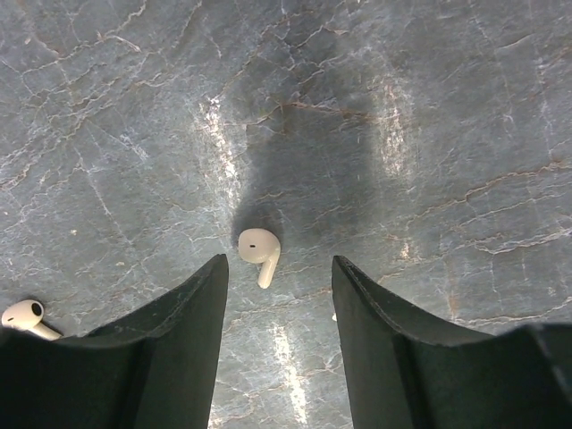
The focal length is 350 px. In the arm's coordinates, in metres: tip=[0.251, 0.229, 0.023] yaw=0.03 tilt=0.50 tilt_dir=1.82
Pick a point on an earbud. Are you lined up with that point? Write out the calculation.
Earbud: at (259, 245)
Going straight down, the gripper lands at: (281, 257)
Error right in the picture: about -0.008 m
Error up in the picture: about 0.008 m
Picture right, in the arm's axes = (cos(yaw), sin(yaw)) = (cos(0.03), sin(0.03)) = (1.000, 0.030)
Picture up, in the arm's axes = (-sin(yaw), cos(yaw)) = (-0.030, 1.000)
Move = error right * picture right + error up * picture up = -0.008 * (1.000, 0.030) + 0.008 * (-0.030, 1.000) = (-0.008, 0.008) m
New position = tip + move = (0.251, 0.229) + (-0.008, 0.008) = (0.243, 0.237) m
Distance to move = sqrt((-0.008)^2 + 0.008^2) = 0.011 m
Lined up (within 0.02 m)? 0.011 < 0.02, so yes
